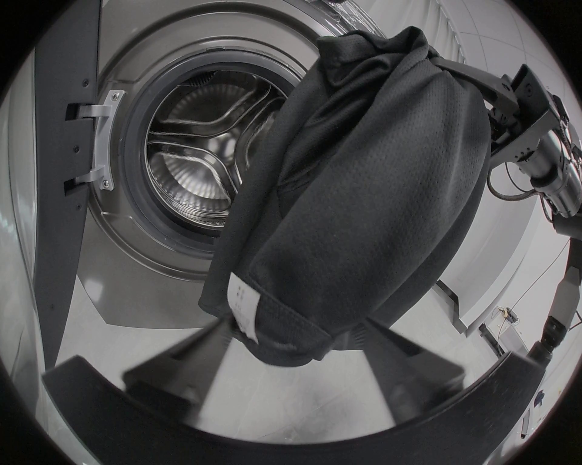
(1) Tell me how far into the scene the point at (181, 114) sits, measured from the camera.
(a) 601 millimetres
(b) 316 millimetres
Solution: (b) 316 millimetres
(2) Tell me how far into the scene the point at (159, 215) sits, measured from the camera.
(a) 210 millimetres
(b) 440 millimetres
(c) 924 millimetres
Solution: (a) 210 millimetres
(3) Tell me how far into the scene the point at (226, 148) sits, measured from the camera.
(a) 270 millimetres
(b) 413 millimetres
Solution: (b) 413 millimetres
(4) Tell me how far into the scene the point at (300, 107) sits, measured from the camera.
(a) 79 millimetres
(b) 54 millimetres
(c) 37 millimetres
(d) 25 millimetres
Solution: (a) 79 millimetres
